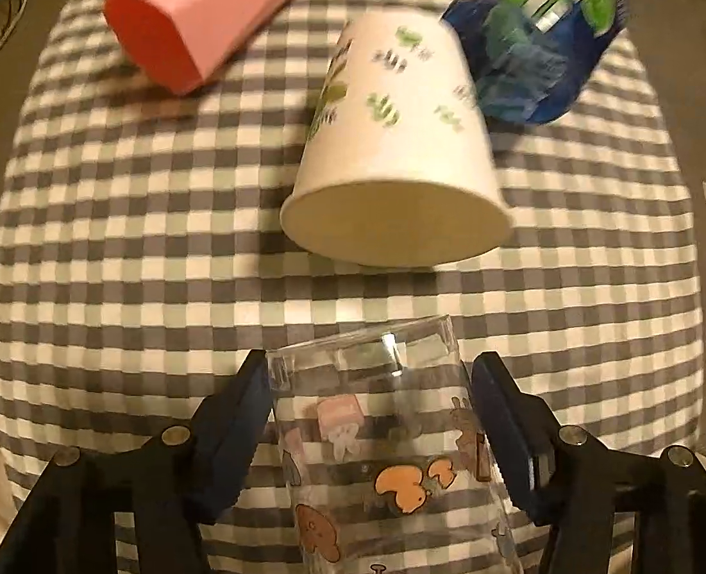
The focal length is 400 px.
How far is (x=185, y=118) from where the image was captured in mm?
157

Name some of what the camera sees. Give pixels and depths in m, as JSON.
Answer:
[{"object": "checkered table", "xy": [130, 236], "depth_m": 0.149}, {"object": "pink cup", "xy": [208, 6], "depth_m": 0.115}, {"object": "blue-labelled plastic bottle", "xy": [541, 31], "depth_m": 0.108}]

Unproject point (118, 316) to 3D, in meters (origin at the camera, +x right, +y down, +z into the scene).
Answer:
(-0.099, 0.014, 0.145)

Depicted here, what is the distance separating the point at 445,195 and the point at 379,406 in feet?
0.203

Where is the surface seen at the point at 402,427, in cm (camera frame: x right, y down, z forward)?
(1.4, 4.1, 10.8)

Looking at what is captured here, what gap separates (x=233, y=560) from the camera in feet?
0.447

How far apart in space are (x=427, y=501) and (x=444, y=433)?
0.021m

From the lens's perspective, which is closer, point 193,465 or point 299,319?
point 193,465

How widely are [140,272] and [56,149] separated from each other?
0.088 m

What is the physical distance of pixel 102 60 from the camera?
0.510 feet

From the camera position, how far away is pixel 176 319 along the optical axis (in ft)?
0.486

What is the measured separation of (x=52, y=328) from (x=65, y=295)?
0.057 ft

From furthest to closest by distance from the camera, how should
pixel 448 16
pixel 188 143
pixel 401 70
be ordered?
1. pixel 188 143
2. pixel 448 16
3. pixel 401 70

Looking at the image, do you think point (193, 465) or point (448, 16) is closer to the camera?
point (193, 465)

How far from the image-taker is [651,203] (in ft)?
0.565

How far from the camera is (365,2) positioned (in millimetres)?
173

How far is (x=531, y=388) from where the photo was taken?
15.6cm

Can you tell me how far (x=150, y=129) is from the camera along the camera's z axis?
0.508ft
